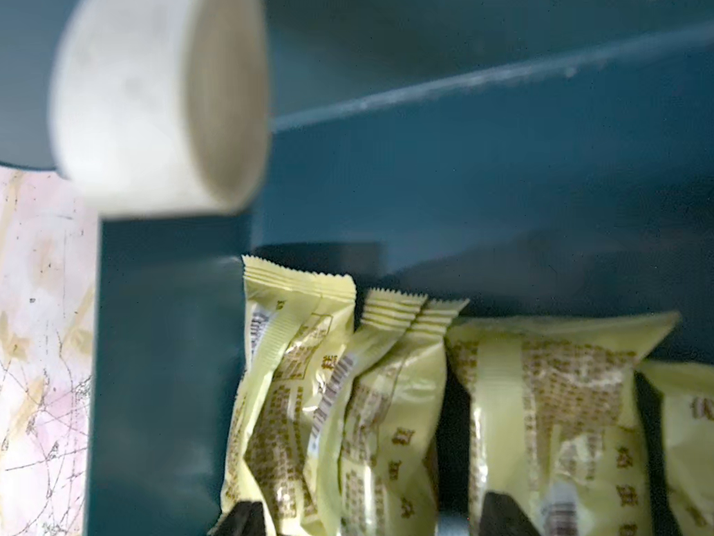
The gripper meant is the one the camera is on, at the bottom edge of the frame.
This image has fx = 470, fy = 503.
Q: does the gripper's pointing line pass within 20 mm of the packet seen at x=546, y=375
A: Nope.
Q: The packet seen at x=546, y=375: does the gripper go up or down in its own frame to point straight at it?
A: Up.
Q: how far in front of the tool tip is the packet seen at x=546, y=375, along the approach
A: 1.7 cm.
